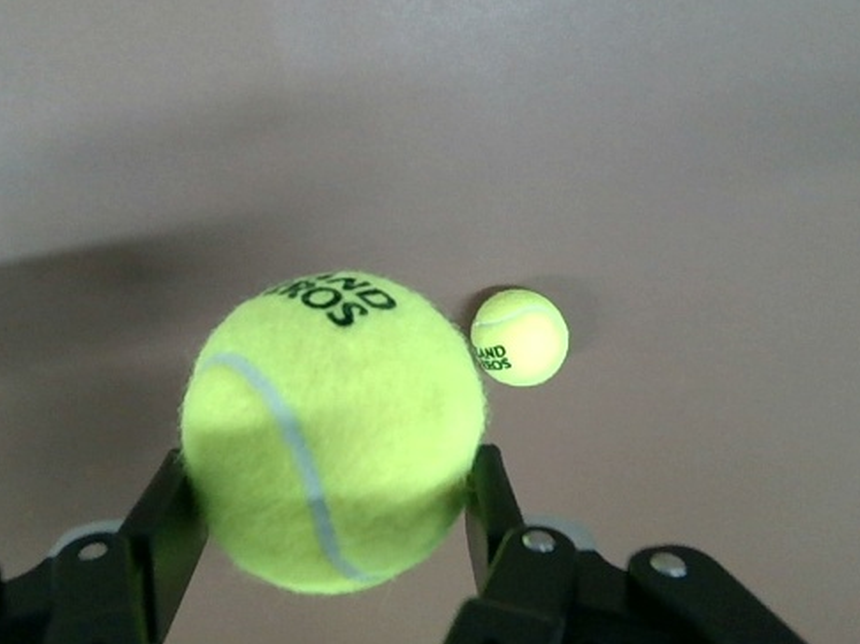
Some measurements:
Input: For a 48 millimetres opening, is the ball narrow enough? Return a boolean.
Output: False
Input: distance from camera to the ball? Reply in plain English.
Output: The depth of the ball is 126 millimetres.
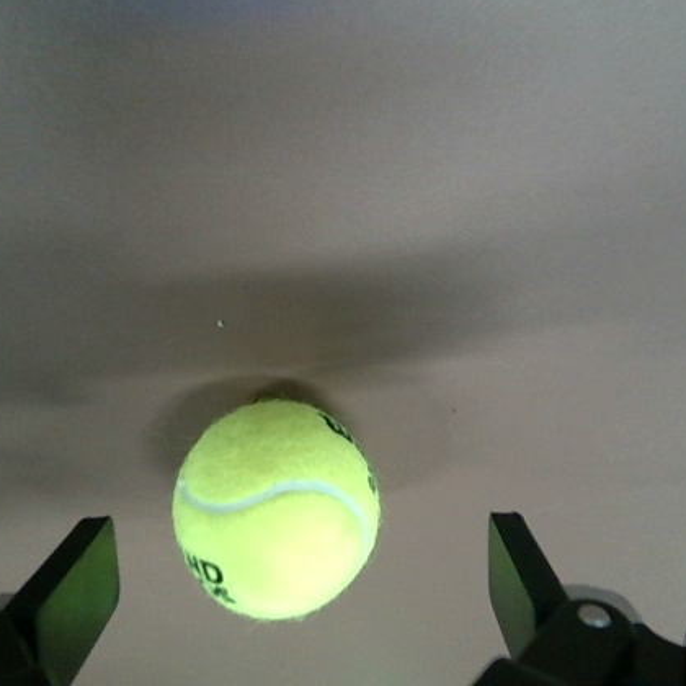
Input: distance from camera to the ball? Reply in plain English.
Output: The depth of the ball is 180 millimetres.
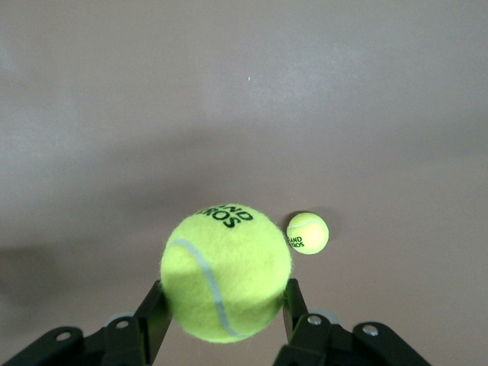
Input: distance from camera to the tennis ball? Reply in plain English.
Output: The depth of the tennis ball is 129 millimetres.
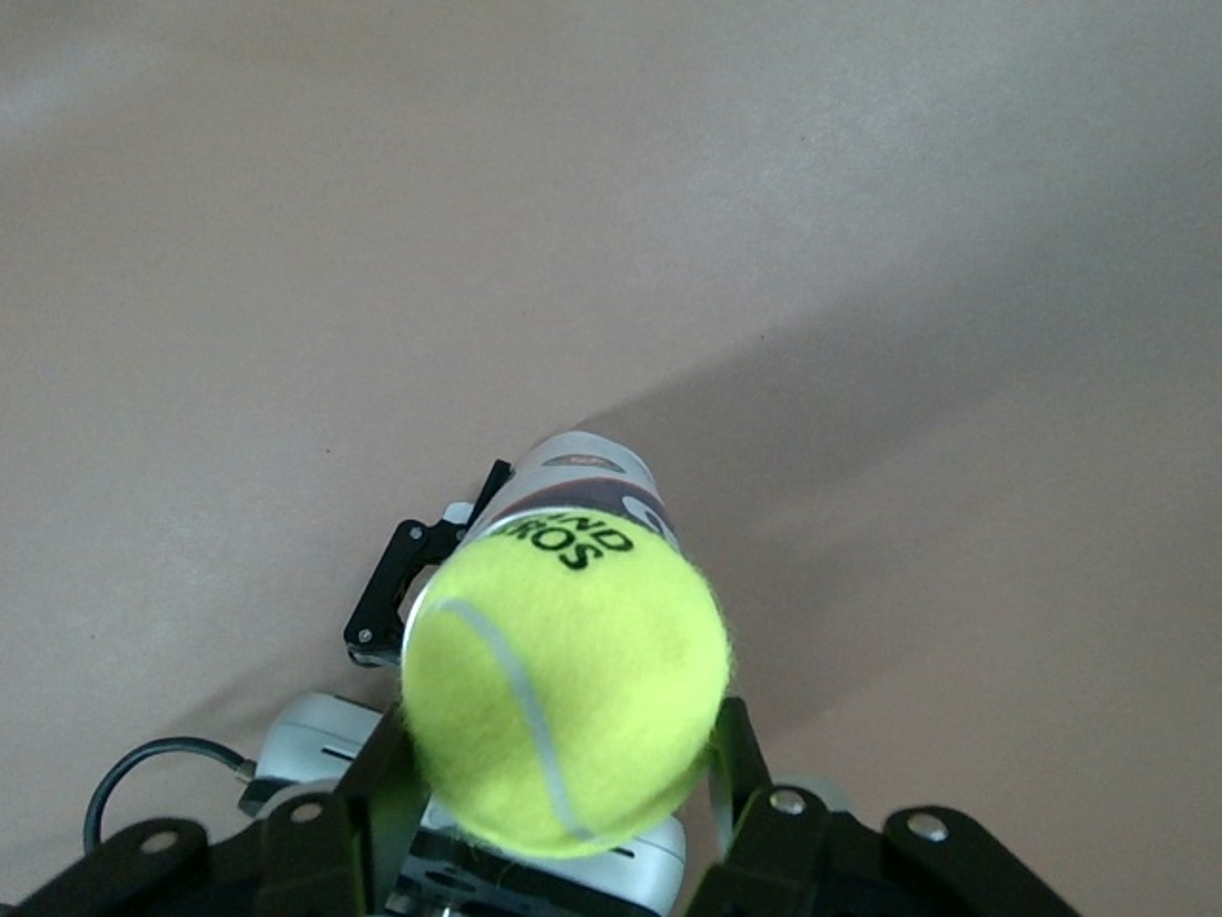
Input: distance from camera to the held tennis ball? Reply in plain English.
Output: The depth of the held tennis ball is 130 millimetres.
